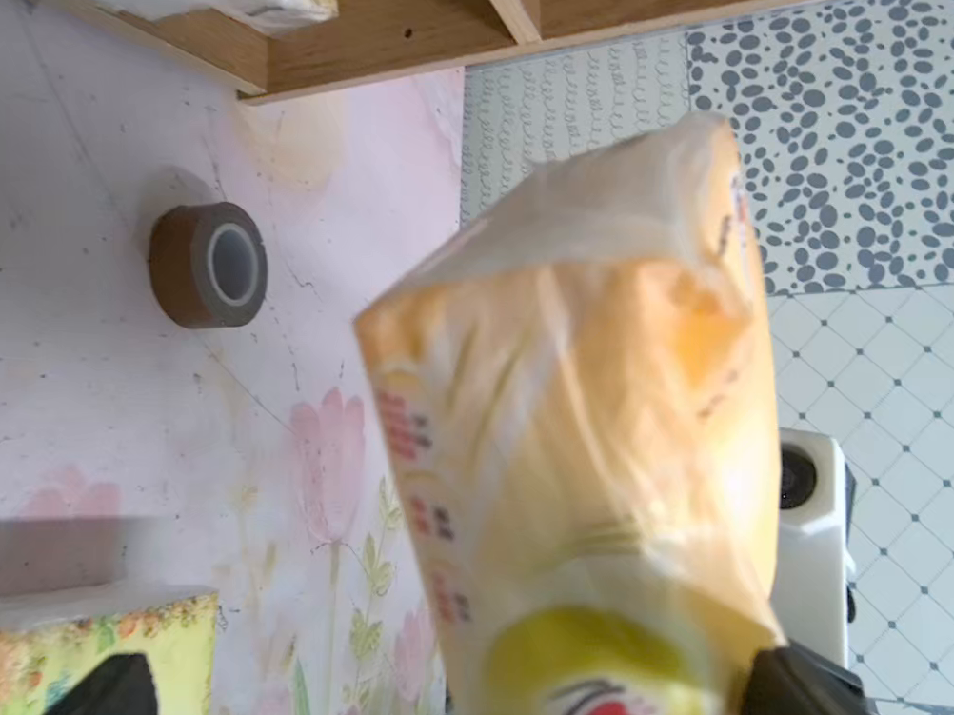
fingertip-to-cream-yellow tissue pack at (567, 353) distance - 53 millimeters
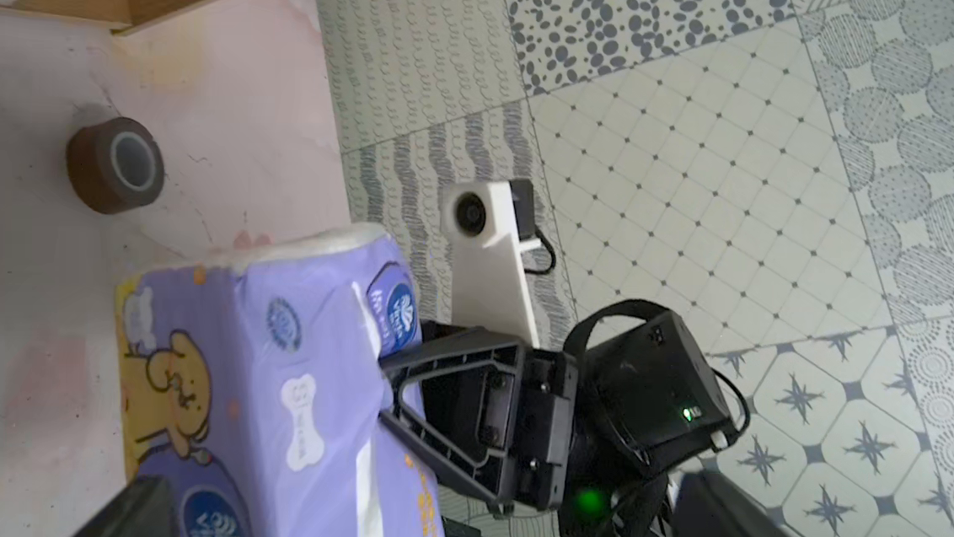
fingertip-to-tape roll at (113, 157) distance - 338 millimeters
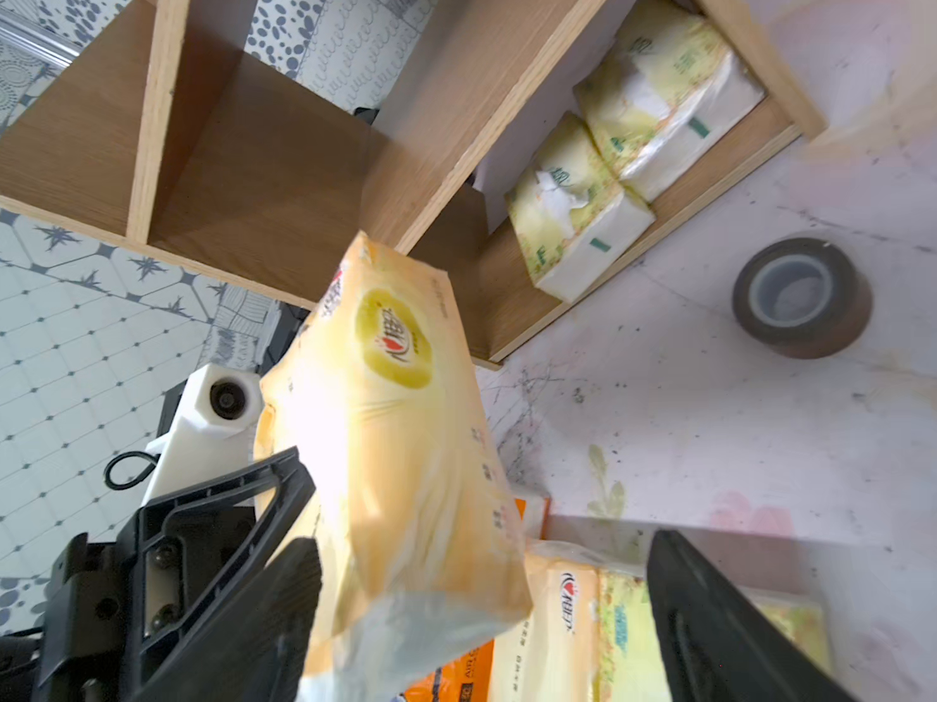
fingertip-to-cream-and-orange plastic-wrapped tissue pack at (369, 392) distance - 47 millimeters
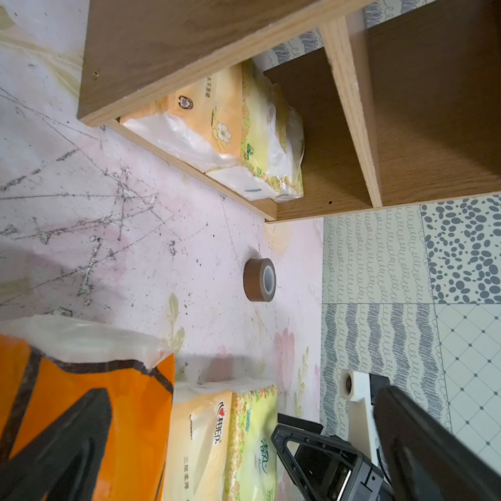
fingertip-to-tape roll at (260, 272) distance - 282 millimeters
